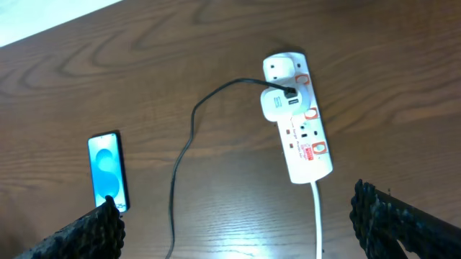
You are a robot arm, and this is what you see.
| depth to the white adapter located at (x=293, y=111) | 33.3 cm |
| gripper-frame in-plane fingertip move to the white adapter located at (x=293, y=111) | 9.1 cm right, 4.6 cm down |
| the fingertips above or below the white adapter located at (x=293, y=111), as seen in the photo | below |
